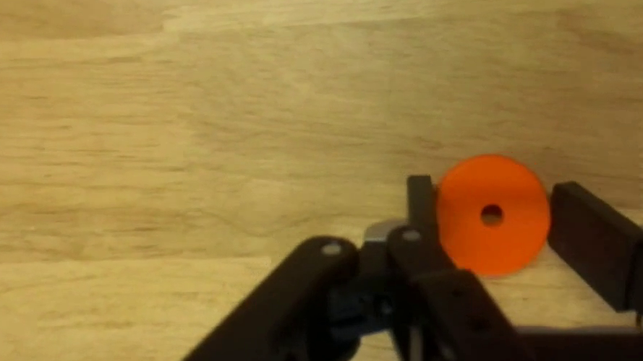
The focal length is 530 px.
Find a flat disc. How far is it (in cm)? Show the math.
Pixel: (472, 226)
Edge pixels: (493, 154), (493, 276)
Apparent size = 276 − 154 = 122 px
Real size ≈ 3.5 cm
Distance from the camera = focal length × real size / apparent size = 530 × 3.5 / 122 = 15.2 cm
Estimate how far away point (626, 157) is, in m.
0.167
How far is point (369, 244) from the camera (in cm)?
13.4
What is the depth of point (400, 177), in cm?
17.2
